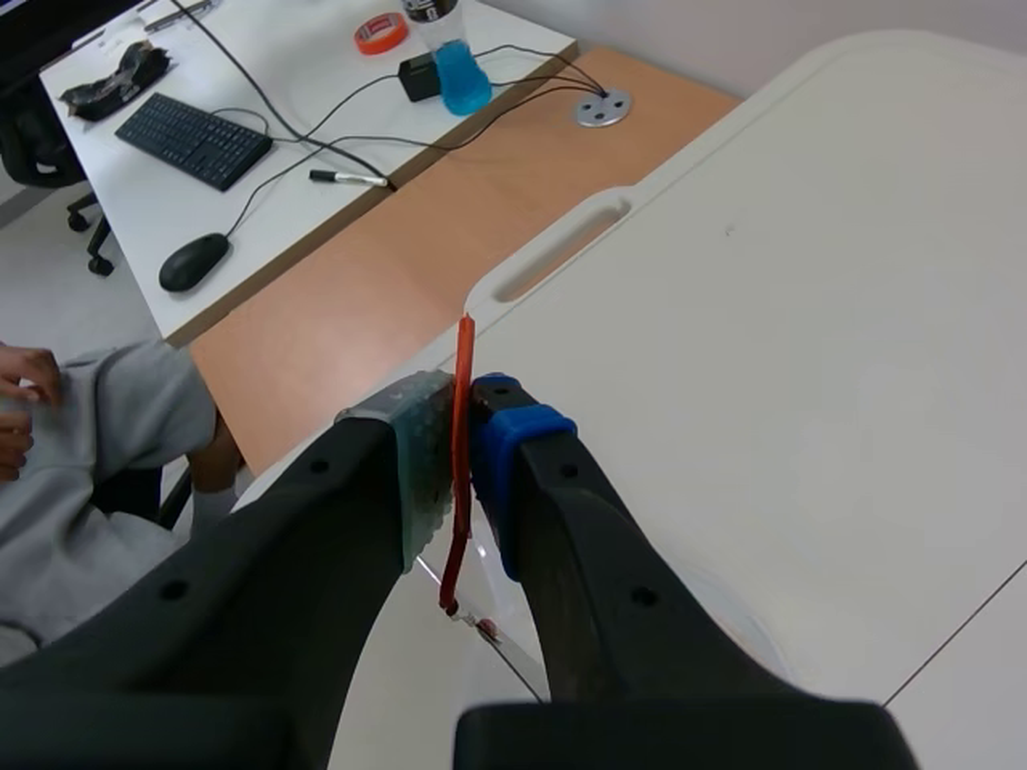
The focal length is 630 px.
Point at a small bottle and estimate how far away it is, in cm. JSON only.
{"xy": [440, 36], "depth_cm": 80.5}
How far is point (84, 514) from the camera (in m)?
0.937
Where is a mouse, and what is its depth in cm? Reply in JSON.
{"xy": [194, 260], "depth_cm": 83.3}
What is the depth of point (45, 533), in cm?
88.1
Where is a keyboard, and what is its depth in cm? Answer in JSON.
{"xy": [204, 145], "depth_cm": 101.7}
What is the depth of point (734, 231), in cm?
35.1
